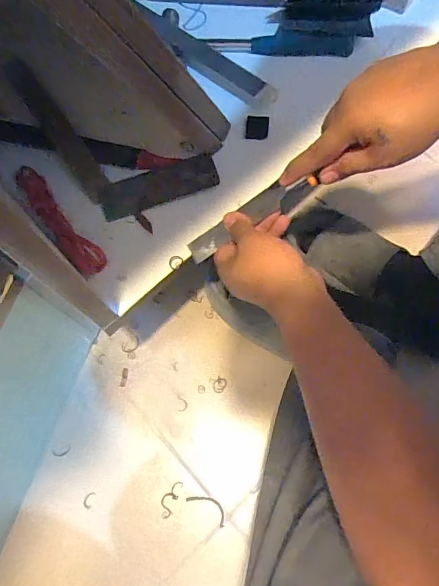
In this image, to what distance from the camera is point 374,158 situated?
34.9 centimetres

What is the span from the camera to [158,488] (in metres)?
0.518

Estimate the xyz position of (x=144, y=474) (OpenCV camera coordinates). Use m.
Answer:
(-0.097, 0.234, 0.525)

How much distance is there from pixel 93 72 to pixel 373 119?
327 millimetres

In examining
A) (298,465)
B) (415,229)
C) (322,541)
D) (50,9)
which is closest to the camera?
(322,541)

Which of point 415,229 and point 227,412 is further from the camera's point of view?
point 415,229

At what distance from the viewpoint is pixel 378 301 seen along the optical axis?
0.509m

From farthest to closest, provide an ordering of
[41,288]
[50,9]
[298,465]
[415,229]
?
[415,229] > [50,9] > [41,288] > [298,465]

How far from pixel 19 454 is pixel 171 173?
41.1 cm

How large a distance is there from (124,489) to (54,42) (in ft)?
1.800

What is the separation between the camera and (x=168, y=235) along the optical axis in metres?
0.448

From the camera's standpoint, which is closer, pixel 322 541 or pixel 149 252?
pixel 322 541

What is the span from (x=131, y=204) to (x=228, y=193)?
11.3 cm

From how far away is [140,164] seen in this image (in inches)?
18.53

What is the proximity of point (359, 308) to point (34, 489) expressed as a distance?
18.68 inches

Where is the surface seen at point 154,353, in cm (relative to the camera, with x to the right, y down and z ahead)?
(-9.1, 8.6, 57.4)

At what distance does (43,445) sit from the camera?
536mm

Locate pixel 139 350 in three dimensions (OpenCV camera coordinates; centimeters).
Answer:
(-11.4, 8.2, 57.6)

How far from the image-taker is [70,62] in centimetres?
47.1

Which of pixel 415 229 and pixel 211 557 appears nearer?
pixel 211 557

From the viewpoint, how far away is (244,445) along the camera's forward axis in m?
0.528

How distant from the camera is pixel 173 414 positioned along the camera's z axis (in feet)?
1.789

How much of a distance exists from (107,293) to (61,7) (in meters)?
0.326
